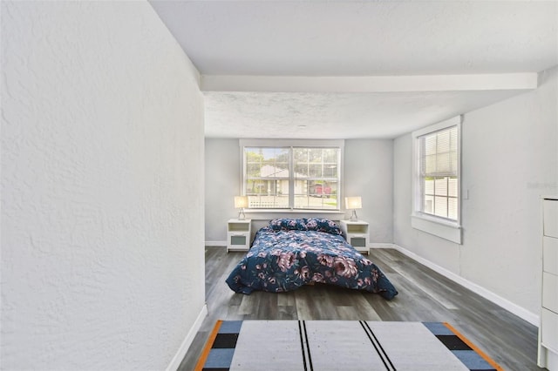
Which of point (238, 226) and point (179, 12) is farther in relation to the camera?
point (238, 226)

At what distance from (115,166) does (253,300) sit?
2.15 m

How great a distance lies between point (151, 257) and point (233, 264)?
2.64 meters

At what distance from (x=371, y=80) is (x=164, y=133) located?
1.83 metres

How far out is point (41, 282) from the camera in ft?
2.39

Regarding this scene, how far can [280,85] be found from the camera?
226 centimetres

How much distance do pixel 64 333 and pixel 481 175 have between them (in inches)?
148

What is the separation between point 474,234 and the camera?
296cm

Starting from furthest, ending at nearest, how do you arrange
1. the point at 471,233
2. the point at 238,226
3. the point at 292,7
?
the point at 238,226, the point at 471,233, the point at 292,7

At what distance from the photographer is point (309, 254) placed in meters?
2.97

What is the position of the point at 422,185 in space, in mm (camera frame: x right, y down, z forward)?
(2406, 7, 4125)

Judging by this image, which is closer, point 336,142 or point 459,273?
point 459,273

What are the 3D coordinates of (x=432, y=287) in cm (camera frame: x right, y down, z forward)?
(188, 126, 302)

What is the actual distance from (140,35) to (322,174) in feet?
13.8

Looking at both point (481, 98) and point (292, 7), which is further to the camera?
point (481, 98)

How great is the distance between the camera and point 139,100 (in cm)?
124

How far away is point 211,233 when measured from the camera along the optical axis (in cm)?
496

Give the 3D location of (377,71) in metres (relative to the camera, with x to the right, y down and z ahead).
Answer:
(0.87, -1.00, 2.15)

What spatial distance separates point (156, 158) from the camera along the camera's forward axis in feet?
4.64

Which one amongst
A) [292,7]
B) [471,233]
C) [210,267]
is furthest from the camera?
[210,267]

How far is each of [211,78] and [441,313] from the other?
3.17m

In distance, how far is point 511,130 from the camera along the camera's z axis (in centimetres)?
252

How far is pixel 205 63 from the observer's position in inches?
79.4
